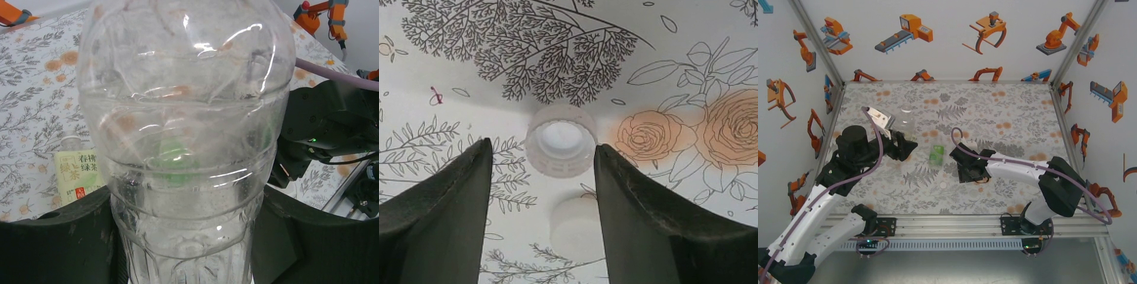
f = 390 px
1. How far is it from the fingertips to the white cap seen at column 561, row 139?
1.1 cm
